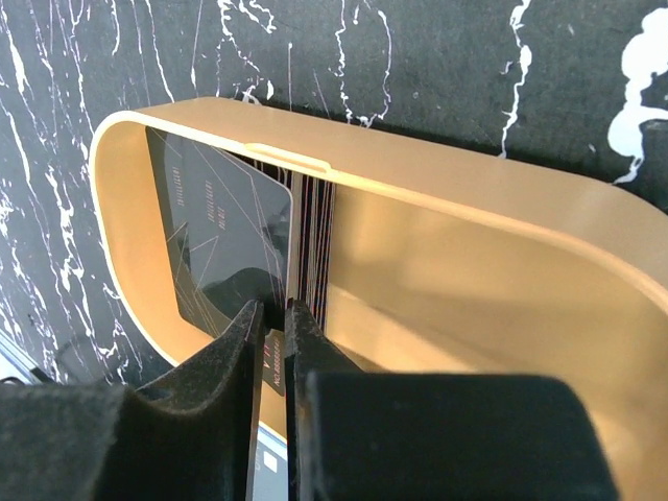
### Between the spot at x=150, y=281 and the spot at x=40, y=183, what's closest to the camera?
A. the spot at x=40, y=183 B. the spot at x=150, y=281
B

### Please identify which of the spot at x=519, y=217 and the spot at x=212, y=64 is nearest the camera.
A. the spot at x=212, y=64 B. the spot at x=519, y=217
B

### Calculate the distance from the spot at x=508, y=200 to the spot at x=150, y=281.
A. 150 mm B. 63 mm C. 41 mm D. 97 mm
A

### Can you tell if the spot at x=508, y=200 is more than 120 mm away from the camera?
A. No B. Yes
A

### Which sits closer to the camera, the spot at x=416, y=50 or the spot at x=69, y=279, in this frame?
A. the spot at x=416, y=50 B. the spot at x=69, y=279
A

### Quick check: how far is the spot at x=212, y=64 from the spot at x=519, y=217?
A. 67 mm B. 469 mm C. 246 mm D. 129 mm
D

